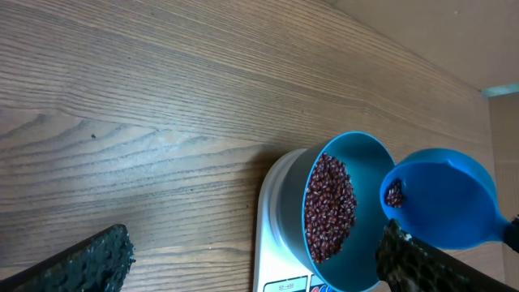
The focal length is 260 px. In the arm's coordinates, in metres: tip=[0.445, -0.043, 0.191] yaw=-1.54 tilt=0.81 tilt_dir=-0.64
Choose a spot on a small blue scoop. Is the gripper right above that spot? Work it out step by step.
Small blue scoop: pixel (449, 215)
Spot straight below the gripper: (148, 204)
Error right in the picture ~ 0.211 m
Error up in the picture ~ -0.004 m
Picture right, in the arm's axes = (cos(yaw), sin(yaw)) = (cos(-1.54), sin(-1.54)) = (0.031, -1.000)
Picture up, in the arm's axes = (-sin(yaw), cos(yaw)) = (1.000, 0.031)
Move = error right * picture right + error up * picture up = 0.211 * (0.031, -1.000) + (-0.004) * (1.000, 0.031) = (0.003, -0.211) m
Goal = tip + move = (0.445, -0.043) + (0.003, -0.211) = (0.448, -0.254) m
Length of the move = sqrt(0.003**2 + (-0.211)**2) = 0.211 m
Lined up (within 0.02 m)? 0.211 >= 0.02, so no
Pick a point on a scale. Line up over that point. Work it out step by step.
Scale: pixel (281, 275)
Spot straight below the gripper: (148, 204)
Error right in the picture ~ 0.150 m
Error up in the picture ~ -0.086 m
Picture right, in the arm's axes = (cos(yaw), sin(yaw)) = (cos(-1.54), sin(-1.54)) = (0.031, -1.000)
Picture up, in the arm's axes = (-sin(yaw), cos(yaw)) = (1.000, 0.031)
Move = error right * picture right + error up * picture up = 0.150 * (0.031, -1.000) + (-0.086) * (1.000, 0.031) = (-0.081, -0.153) m
Goal = tip + move = (0.445, -0.043) + (-0.081, -0.153) = (0.364, -0.196) m
Length of the move = sqrt((-0.081)**2 + (-0.153)**2) = 0.173 m
Lined up before moving (within 0.02 m)? 0.173 >= 0.02, so no
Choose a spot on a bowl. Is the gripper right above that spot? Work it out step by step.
Bowl: pixel (346, 272)
Spot straight below the gripper: (148, 204)
Error right in the picture ~ 0.204 m
Error up in the picture ~ -0.077 m
Picture right, in the arm's axes = (cos(yaw), sin(yaw)) = (cos(-1.54), sin(-1.54)) = (0.031, -1.000)
Picture up, in the arm's axes = (-sin(yaw), cos(yaw)) = (1.000, 0.031)
Move = error right * picture right + error up * picture up = 0.204 * (0.031, -1.000) + (-0.077) * (1.000, 0.031) = (-0.071, -0.206) m
Goal = tip + move = (0.445, -0.043) + (-0.071, -0.206) = (0.374, -0.249) m
Length of the move = sqrt((-0.071)**2 + (-0.206)**2) = 0.218 m
Lined up (within 0.02 m)? 0.218 >= 0.02, so no
